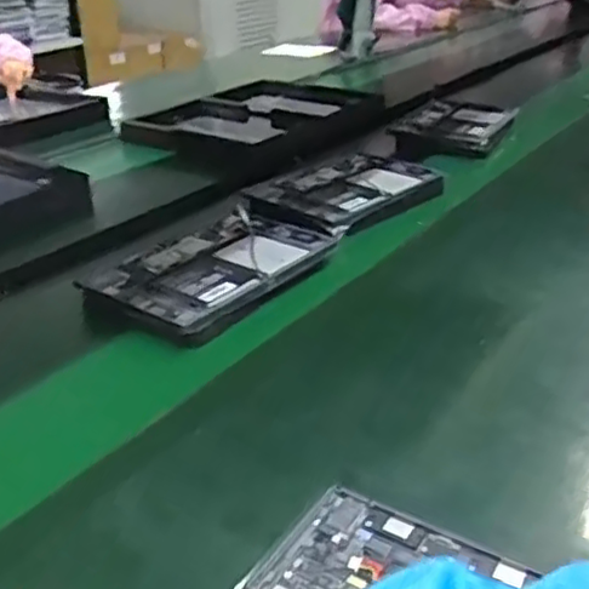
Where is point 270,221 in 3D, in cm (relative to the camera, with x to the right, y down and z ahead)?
(-2.9, -9.1, 95.9)

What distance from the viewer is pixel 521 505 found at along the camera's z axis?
0.59 metres

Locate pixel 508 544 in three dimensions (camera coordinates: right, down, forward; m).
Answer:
(0.155, 0.181, 0.562)

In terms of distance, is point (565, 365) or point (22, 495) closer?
point (22, 495)

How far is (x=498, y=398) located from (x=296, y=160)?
66.5 cm

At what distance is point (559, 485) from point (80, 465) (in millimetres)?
384

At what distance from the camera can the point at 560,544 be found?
56.1 centimetres

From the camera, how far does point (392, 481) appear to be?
612 millimetres

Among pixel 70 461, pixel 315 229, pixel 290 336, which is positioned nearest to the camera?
pixel 70 461

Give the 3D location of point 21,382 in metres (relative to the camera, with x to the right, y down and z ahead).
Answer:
(-0.304, 0.098, 0.869)

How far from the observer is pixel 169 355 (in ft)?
2.33

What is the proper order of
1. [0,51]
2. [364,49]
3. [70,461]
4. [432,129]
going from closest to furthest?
1. [70,461]
2. [432,129]
3. [0,51]
4. [364,49]

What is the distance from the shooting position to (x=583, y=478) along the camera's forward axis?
59.5 centimetres

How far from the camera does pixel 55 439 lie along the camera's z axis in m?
0.64

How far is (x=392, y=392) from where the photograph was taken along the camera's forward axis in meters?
0.69

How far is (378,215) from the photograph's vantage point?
100.5 cm

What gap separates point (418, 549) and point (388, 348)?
0.29 m

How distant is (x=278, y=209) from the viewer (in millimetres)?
979

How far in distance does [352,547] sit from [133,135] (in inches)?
41.13

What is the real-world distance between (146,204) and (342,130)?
367 millimetres

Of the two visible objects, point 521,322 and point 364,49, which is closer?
point 521,322

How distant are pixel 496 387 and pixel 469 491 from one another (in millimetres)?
121
